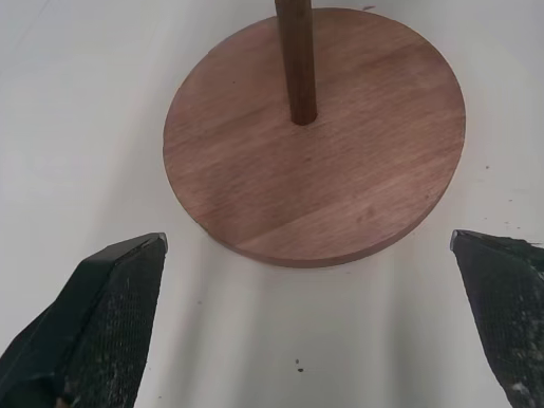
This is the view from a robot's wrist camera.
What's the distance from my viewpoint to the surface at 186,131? around 211mm
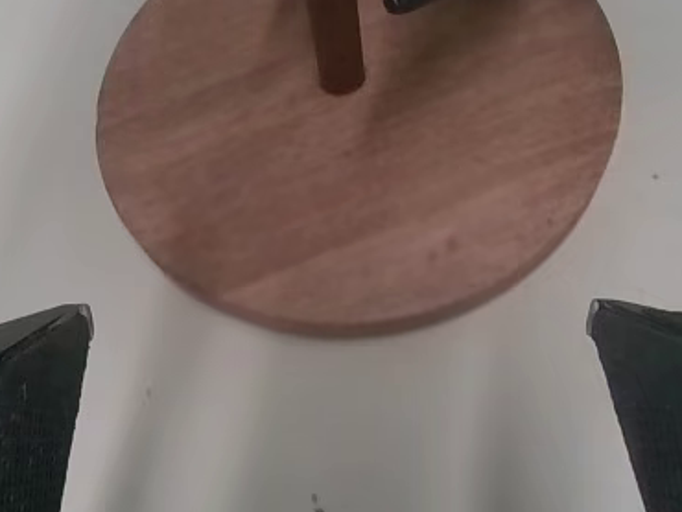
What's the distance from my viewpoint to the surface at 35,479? around 80mm
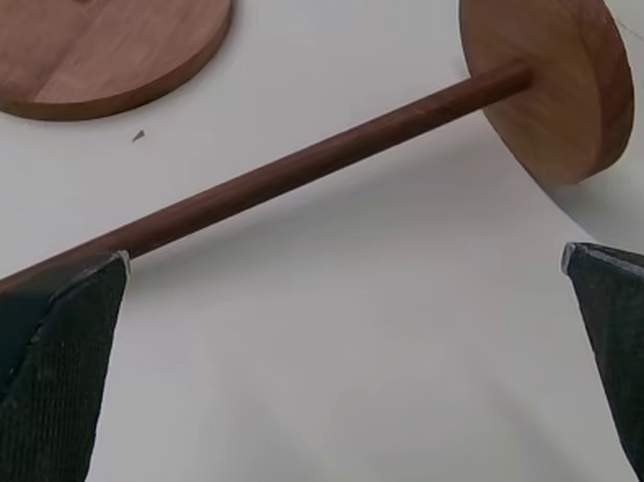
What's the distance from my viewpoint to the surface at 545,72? around 220mm
